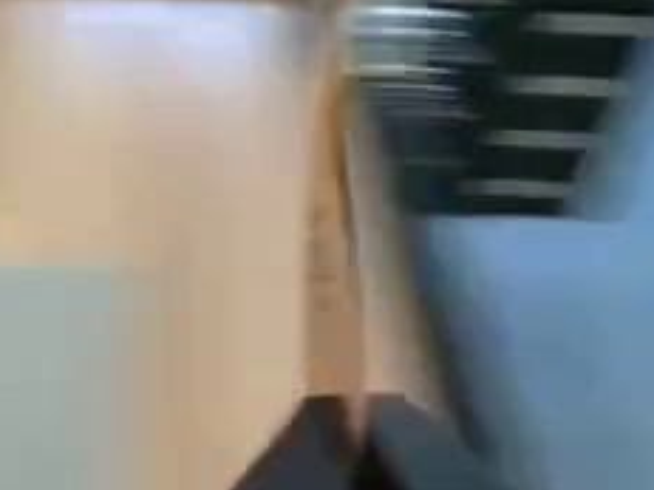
viewer distance to the surface at x=216, y=49 - 47 cm.
the surface at x=298, y=196 camera range - 40 cm.
d(the surface at x=216, y=49, the surface at x=210, y=131) - 7 cm.
spatial distance the surface at x=278, y=230 to the surface at x=443, y=324 - 8 cm.
